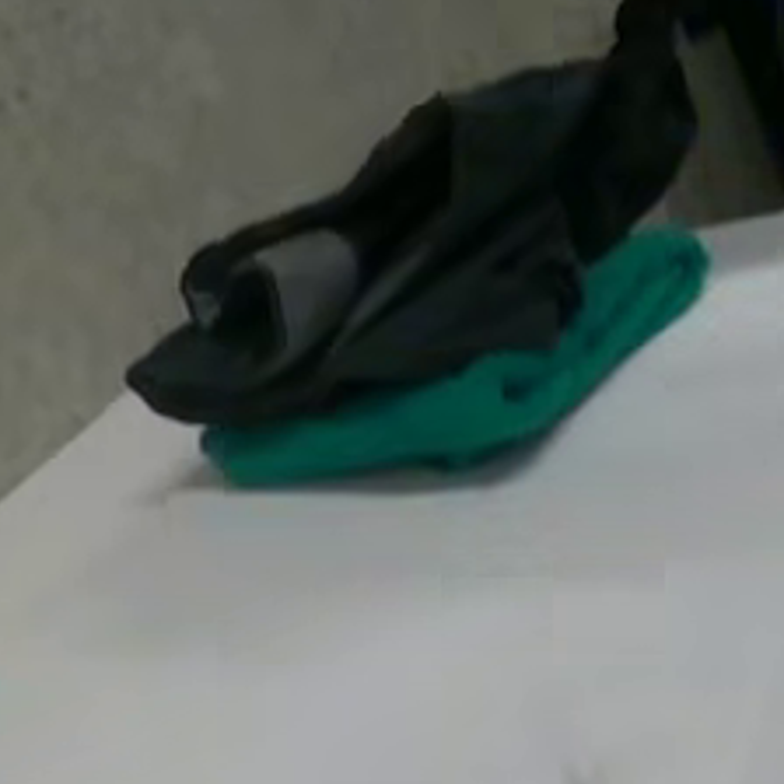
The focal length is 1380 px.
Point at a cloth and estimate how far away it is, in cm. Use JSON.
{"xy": [509, 400], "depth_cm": 56.0}
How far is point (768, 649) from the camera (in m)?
0.403
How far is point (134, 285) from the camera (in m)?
0.987
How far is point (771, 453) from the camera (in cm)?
49.6
